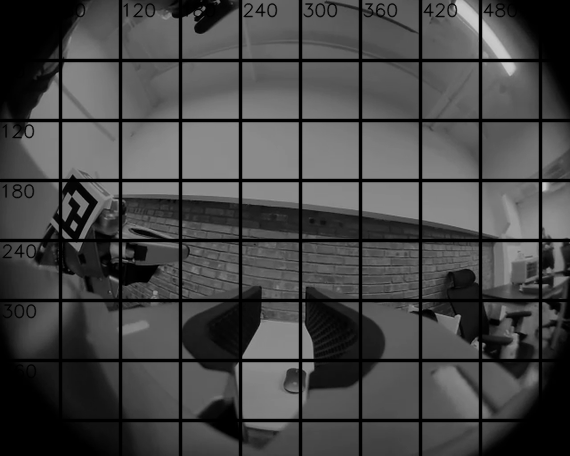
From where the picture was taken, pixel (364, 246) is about 0.80 m away.
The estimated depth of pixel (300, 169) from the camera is 0.79 m.
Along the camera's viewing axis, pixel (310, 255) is 0.79 m out.
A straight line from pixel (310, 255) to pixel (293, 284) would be 0.20 m long.
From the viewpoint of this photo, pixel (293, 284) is 0.75 m away.
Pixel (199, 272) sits 0.77 m from the camera.
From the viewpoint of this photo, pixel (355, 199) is 0.73 m away.
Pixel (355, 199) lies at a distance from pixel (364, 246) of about 0.31 m.
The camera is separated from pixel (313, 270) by 0.77 m.
